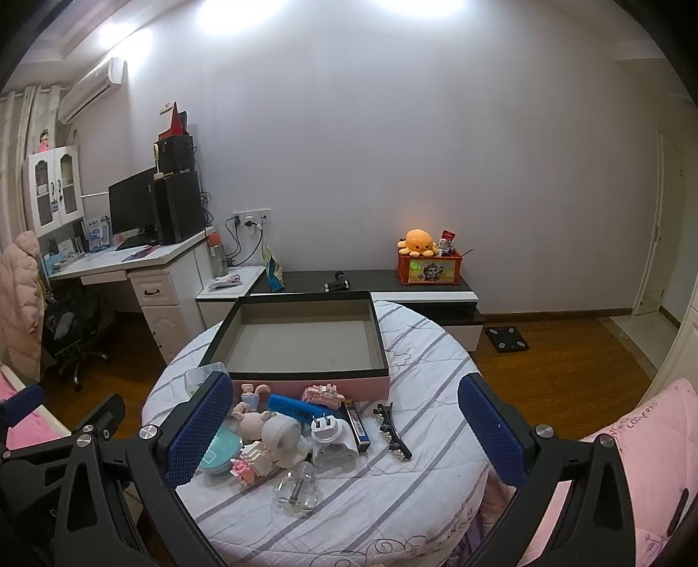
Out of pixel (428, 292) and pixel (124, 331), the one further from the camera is pixel (124, 331).
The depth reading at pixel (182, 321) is 1.20 m.
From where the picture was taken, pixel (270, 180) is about 1.37 m away.
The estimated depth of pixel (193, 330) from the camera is 1.28 m.
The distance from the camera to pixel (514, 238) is 1.45 m.
